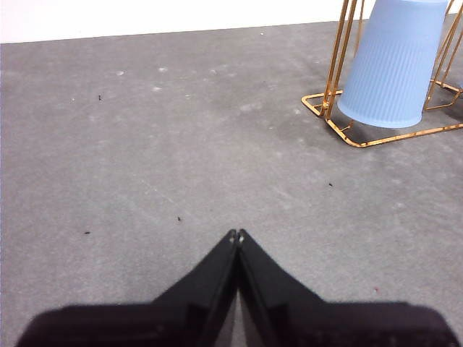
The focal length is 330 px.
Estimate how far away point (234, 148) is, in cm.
35.7
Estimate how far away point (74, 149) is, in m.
0.35
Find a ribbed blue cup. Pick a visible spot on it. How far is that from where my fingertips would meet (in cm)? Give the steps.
Where the fingertips would meet: pixel (236, 240), depth ≈ 13.3 cm
Ribbed blue cup: pixel (385, 93), depth ≈ 30.0 cm
Forward = object depth − fingertip depth = 30.0 − 13.3 = 16.7 cm
Right of the fingertips ≈ 13.5 cm
Down from the fingertips ≈ -10.0 cm
Total distance = √(forward² + right² + down²) = √(16.7² + 13.5² + (-10.0)²) = 23.7 cm
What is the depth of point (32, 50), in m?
0.57
